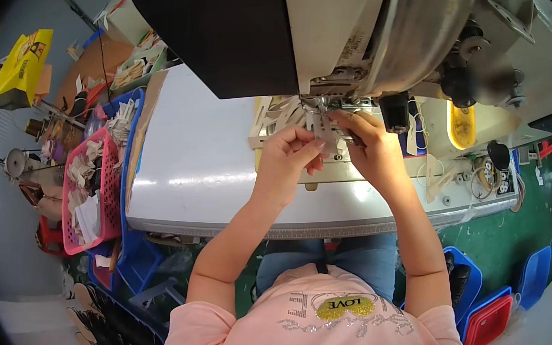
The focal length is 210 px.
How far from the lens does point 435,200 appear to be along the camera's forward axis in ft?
1.220

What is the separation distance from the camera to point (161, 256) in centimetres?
114.4

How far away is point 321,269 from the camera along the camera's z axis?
1.410 ft

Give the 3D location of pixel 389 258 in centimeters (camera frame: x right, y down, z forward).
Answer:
(29.8, 22.9, 47.1)

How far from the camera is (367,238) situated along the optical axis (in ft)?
1.670

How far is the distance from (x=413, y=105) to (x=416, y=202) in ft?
0.903

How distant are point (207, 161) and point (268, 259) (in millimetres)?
517

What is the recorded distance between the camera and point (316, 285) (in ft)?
1.191

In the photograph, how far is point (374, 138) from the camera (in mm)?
212

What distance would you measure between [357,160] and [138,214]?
1.831ft

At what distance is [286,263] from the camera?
1.643 ft

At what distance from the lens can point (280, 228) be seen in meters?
0.428

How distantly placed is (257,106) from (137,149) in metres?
0.384

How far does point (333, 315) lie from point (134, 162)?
24.22 inches

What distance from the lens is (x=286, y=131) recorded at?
0.267 meters

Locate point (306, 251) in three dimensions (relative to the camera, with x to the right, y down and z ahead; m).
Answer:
(0.080, 0.213, 0.543)

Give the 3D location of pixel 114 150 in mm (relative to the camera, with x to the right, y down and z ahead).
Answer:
(-582, -81, 597)

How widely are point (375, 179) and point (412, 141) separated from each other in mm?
241
